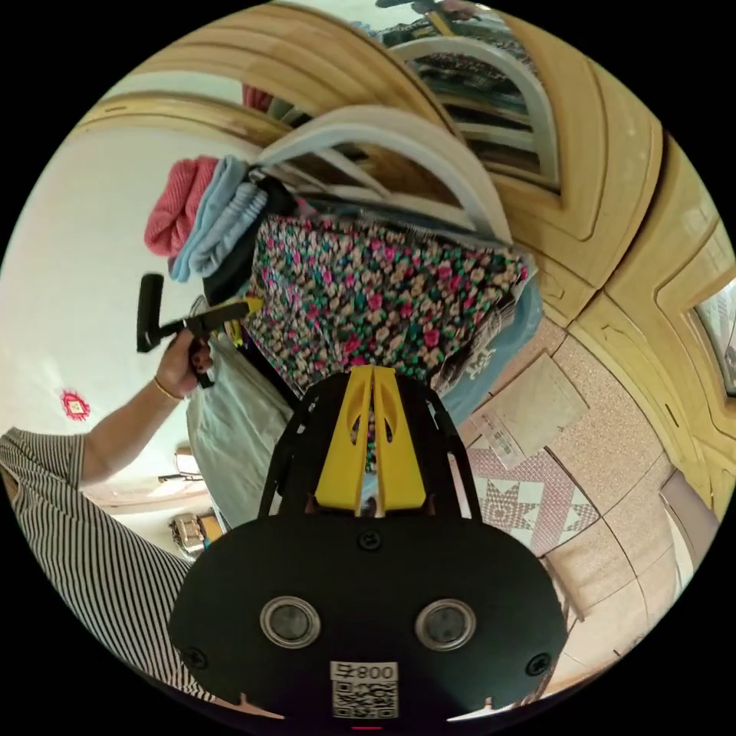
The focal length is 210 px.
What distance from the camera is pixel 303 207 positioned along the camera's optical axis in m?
0.402

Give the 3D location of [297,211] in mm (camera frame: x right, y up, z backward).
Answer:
(-167, 387, -399)

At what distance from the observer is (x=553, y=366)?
547 mm

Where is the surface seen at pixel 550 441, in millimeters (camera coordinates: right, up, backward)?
(611, -216, -556)

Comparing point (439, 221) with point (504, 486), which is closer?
point (439, 221)

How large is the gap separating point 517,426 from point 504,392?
12.9 centimetres

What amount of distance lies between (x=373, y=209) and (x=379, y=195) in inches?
2.42

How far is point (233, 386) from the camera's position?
1.133 ft

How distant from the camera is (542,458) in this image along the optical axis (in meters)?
0.574

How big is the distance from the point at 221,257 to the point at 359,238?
16.69 inches

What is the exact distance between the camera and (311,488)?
6.2 centimetres

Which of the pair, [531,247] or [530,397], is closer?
[531,247]

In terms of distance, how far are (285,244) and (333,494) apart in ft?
1.116

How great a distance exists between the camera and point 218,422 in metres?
0.348

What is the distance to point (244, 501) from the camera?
1.009 feet

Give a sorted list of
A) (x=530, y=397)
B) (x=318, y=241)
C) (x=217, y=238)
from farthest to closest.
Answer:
(x=530, y=397)
(x=217, y=238)
(x=318, y=241)

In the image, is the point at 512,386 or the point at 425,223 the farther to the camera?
the point at 512,386

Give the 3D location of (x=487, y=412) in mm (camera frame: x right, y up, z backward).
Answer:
(424, -124, -703)

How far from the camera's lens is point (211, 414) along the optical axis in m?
0.356

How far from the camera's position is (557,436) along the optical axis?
542 millimetres

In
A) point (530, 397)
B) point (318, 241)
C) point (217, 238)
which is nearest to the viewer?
point (318, 241)
